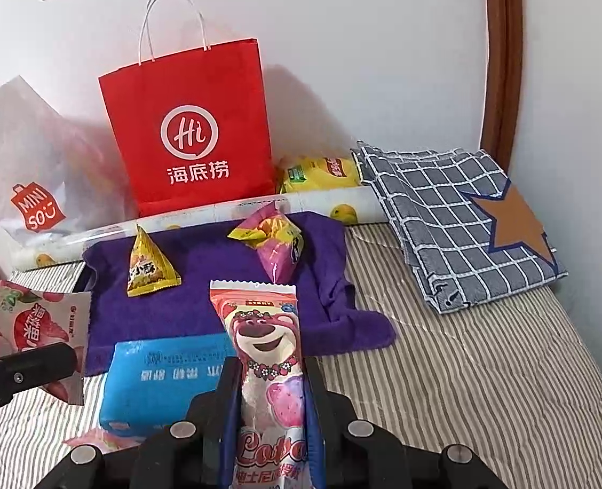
Prompt: What's the depth of point (348,254) in this frame?
Response: 44.6 centimeters.

Prompt: How far off is point (441,87) from whoever took this picture?
Response: 55.1 centimeters.

Prompt: In this picture, how far from the camera is point (300,14)?
Response: 45.5 centimeters.

